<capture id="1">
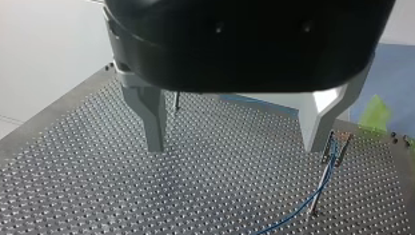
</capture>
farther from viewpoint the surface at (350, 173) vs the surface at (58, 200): the surface at (350, 173)
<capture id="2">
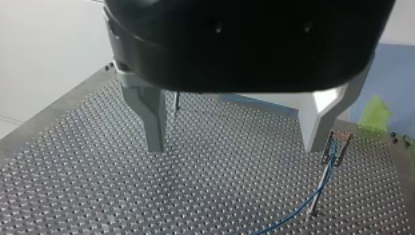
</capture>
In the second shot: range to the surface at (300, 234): 668 millimeters
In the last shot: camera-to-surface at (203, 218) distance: 666 millimeters
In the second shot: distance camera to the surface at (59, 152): 759 millimeters
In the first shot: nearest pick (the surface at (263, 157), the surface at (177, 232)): the surface at (177, 232)
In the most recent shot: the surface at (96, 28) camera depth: 1619 millimeters
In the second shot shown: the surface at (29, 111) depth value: 1932 millimeters
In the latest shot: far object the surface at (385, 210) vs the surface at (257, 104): the surface at (257, 104)
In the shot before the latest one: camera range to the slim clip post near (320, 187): 684 millimeters
